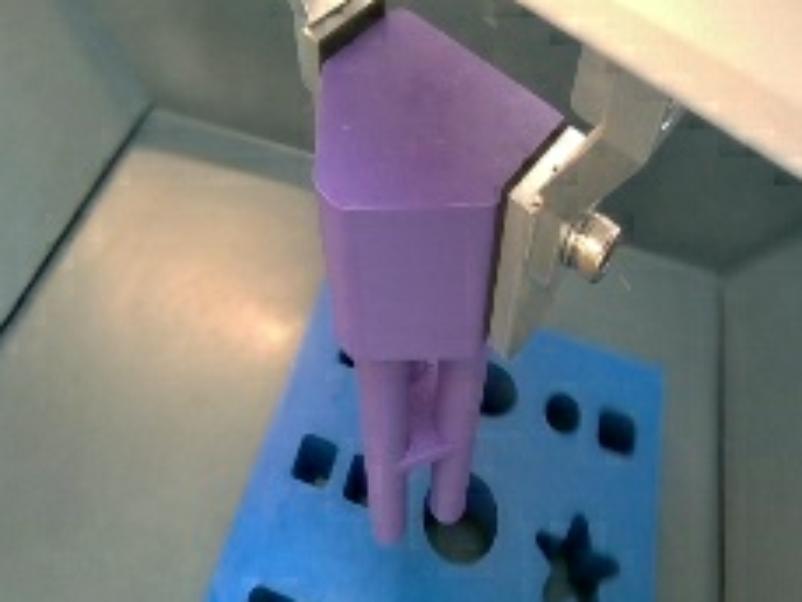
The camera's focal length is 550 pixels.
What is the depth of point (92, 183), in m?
0.49
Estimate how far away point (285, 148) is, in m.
0.51
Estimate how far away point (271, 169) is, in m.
0.50
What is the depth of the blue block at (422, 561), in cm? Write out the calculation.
Physical span ≈ 22.8 cm
Opposite edges: (233, 529), (650, 600)
Span in pixels = √((650 - 233)² + (600 - 529)²) = 423 px
Distance from the camera = focal length · physical span / span in pixels = 550 · 22.8 / 423 = 29.6 cm
